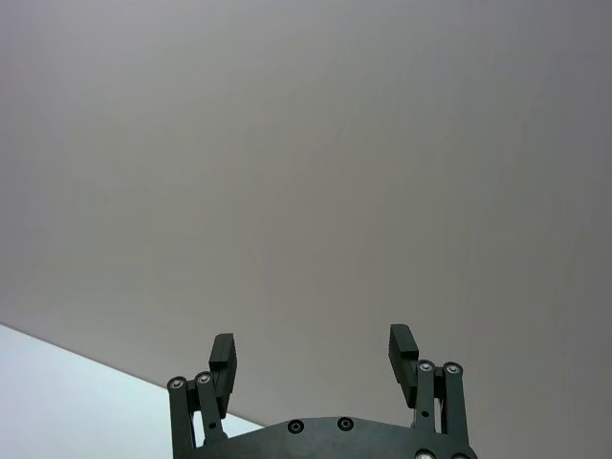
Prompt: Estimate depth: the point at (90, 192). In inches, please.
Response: Around 21.1 inches.

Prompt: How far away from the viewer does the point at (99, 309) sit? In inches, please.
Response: About 22.3 inches from the camera.

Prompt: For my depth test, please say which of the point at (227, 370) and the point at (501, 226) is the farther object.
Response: My answer is the point at (501, 226).

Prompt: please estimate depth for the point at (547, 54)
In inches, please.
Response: About 11.1 inches from the camera.

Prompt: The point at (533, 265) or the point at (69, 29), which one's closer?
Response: It looks like the point at (533, 265) is nearer.

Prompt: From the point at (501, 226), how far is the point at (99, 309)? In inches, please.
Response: Roughly 21.7 inches.

